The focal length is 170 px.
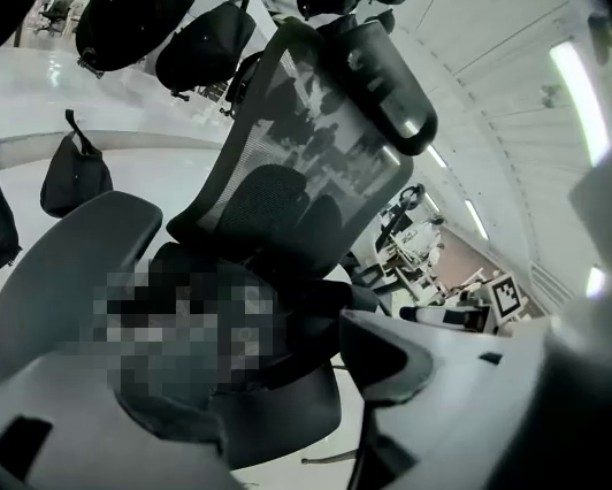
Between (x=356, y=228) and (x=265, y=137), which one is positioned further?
(x=356, y=228)

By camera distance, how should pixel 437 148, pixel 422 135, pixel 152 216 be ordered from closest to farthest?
1. pixel 152 216
2. pixel 422 135
3. pixel 437 148

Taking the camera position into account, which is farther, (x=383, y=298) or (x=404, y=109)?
(x=383, y=298)

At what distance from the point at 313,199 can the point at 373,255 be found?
76.9 cm

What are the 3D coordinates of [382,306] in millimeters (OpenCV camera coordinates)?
(523, 422, 1137)

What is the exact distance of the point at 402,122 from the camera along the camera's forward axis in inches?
14.33

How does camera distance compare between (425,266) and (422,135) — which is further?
(425,266)

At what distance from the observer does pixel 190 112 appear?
346 mm

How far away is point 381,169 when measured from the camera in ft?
1.514

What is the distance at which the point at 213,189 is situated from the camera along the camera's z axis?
0.296 meters

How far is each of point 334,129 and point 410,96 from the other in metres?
0.230

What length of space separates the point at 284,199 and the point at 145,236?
28.6 centimetres

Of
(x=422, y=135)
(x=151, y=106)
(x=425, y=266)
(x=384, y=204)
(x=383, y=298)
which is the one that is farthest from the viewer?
(x=425, y=266)

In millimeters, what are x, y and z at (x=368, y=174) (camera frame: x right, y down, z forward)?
(178, -193, 452)

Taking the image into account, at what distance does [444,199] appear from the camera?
180.30 inches

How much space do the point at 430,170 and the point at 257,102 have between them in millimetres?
5406

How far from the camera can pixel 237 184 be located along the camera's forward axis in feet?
1.027

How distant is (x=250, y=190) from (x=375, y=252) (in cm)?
91.6

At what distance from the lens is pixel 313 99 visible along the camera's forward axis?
0.288 metres

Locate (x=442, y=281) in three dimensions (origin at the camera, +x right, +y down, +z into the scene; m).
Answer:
(4.099, 1.145, 4.622)

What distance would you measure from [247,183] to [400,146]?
429 millimetres

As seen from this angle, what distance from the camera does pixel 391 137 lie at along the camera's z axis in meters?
0.407

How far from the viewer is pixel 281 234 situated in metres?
0.429
